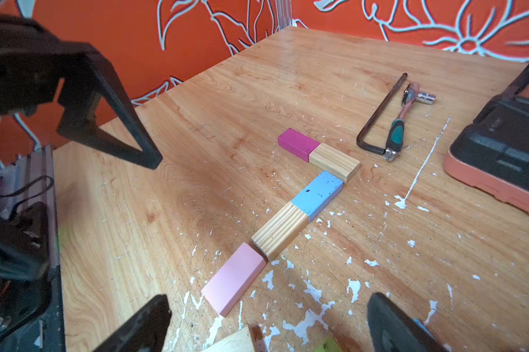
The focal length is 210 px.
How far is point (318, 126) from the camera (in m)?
0.348
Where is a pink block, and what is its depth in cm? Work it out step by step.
Pixel: (228, 284)
Endpoints: (220, 268), (245, 289)
Size in pixels = sqrt((245 - 220)**2 + (289 - 268)**2) = 33 px
Actual size ~ 3.1 cm
Distance from the camera = focal length * actual size / size in pixels = 210 * 3.1 / 33 = 19.7 cm
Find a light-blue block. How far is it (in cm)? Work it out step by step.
Pixel: (314, 197)
Endpoints: (309, 183), (328, 203)
Size in pixels = sqrt((328 - 309)**2 + (203 - 183)**2) = 28 px
Actual size ~ 3.1 cm
Distance from the camera = focal length * actual size / size in pixels = 210 * 3.1 / 28 = 23.2 cm
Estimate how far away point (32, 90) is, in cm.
14.3
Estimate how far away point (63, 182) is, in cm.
37.9
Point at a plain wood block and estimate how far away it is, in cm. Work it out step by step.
Pixel: (278, 231)
Endpoints: (260, 249), (302, 210)
Size in pixels = sqrt((302 - 260)**2 + (249 - 210)**2) = 57 px
Actual size ~ 6.1 cm
Distance from the camera = focal length * actual size / size in pixels = 210 * 6.1 / 57 = 22.5 cm
